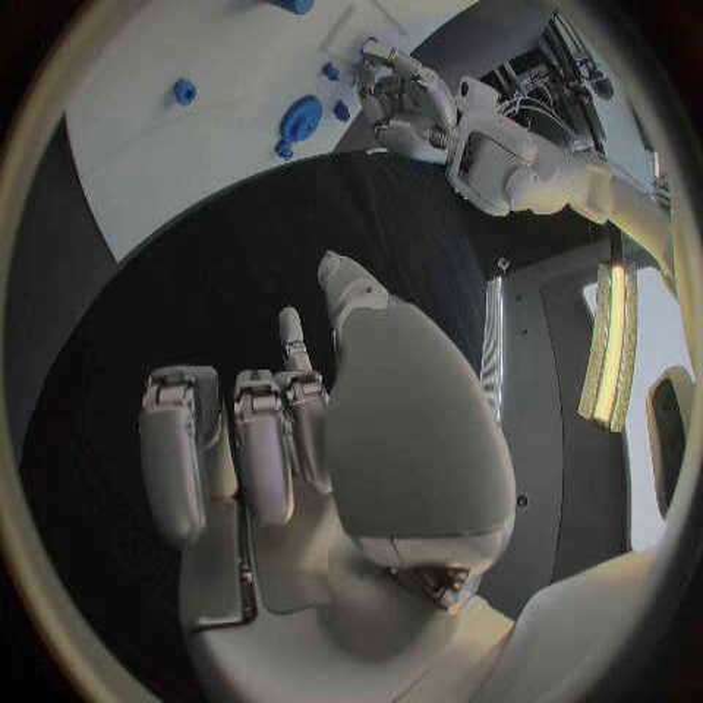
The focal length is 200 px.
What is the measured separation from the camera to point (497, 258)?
7.176 feet

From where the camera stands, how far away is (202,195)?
17.1cm

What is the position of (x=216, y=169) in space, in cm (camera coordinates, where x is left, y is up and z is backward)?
(14.5, 16.1, -15.6)

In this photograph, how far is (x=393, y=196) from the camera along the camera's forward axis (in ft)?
3.40

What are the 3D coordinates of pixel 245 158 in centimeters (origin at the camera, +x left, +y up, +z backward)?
(12.4, 18.8, -18.0)

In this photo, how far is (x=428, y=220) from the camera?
4.307 ft

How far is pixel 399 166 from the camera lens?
1185 millimetres

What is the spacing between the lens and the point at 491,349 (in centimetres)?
162.6

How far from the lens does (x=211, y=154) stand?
13.3 centimetres

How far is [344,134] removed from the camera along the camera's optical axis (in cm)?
29.0

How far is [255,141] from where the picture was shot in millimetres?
167
